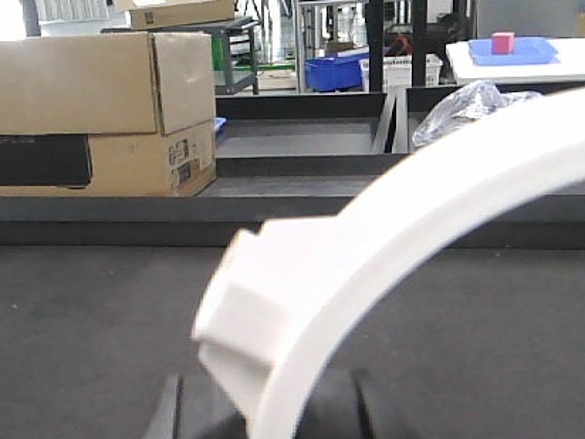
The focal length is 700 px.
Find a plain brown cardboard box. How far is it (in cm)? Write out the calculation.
Position in the image: (131, 91)
Edges: (30, 39), (30, 195)
Apparent span = 195 - 39 = 156 px
Actual span ≈ 22.1 cm
Distance from the camera = focal length * actual span / apparent span = 700 * 22.1 / 156 = 99.2 cm
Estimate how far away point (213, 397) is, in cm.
9.9
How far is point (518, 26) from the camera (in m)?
2.730
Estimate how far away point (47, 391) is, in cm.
70.3
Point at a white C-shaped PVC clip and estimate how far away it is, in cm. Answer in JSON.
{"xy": [291, 287], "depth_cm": 8.6}
